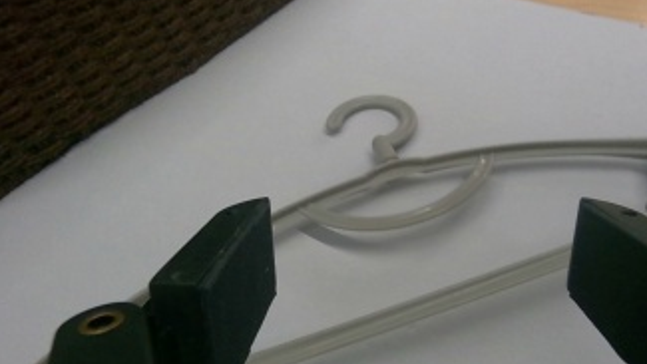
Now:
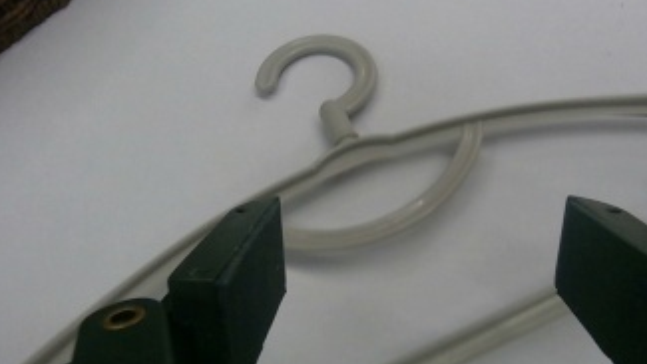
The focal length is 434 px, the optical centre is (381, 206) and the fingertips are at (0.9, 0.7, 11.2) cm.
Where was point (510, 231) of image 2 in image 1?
[511, 233]
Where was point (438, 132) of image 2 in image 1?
[460, 158]
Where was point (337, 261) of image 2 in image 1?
[374, 247]
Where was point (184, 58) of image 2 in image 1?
[274, 107]
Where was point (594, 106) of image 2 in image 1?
[581, 147]
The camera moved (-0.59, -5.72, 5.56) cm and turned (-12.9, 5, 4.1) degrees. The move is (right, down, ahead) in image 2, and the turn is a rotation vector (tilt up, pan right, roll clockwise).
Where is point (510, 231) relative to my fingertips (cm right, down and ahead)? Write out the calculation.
Match in image 1: (511, 233)
Lens distortion: small
Without the rotation = (511, 233) rotated by (12.9, -5, -4.1) degrees = (470, 127)
Disparity in y = 127 - 231 = -104 px
Pixels from centre = 127 - 206 = -79 px
Depth = (focal length * move down - pixels from centre * move ahead) / disparity = (434 * (-5.72) - (-79) * 5.56) / (-104) = (-2482.48 - (-439.24)) / (-104) = -2043.24 / (-104) = 19.6 cm
Right of the camera = (x - centre x) * depth / focal length = (510 - 381) * 19.6 / 434 = 5.8 cm
Down from the camera = (y - centre y) * depth / focal length = (231 - 206) * 19.6 / 434 = 1.1 cm
Offset = (right, down, depth) - fingertips = (5.8, 1.1, 19.6) - (0.9, 0.7, 11.2) = (4.9, 0.4, 8.4) cm
Between the fingers? no
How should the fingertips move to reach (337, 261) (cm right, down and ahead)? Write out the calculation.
Match in image 1: (374, 247)
Lens distortion: small
Without the rotation = (374, 247) rotated by (12.9, -5, -4.1) degrees = (335, 151)
Disparity in y = 151 - 261 = -110 px
Pixels from centre = 151 - 206 = -55 px
Depth = (focal length * move down - pixels from centre * move ahead) / disparity = (434 * (-5.72) - (-55) * 5.56) / (-110) = (-2482.48 - (-305.8)) / (-110) = -2176.68 / (-110) = 19.8 cm
Right of the camera = (x - centre x) * depth / focal length = (337 - 381) * 19.8 / 434 = -2.0 cm
Down from the camera = (y - centre y) * depth / focal length = (261 - 206) * 19.8 / 434 = 2.5 cm
Offset = (right, down, depth) - fingertips = (-2.0, 2.5, 19.8) - (0.9, 0.7, 11.2) = (-2.9, 1.8, 8.6) cm
Between the fingers? no
